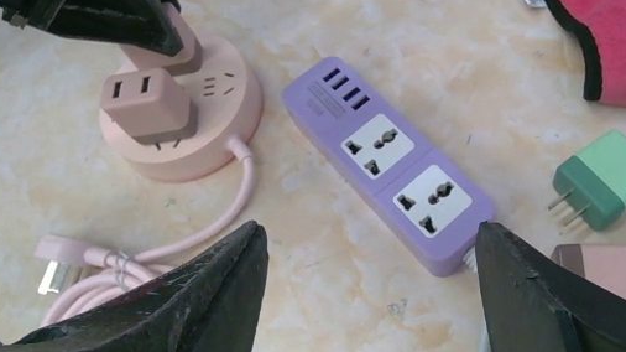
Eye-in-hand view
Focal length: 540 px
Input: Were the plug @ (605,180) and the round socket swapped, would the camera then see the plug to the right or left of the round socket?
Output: left
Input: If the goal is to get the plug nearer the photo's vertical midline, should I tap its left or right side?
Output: right
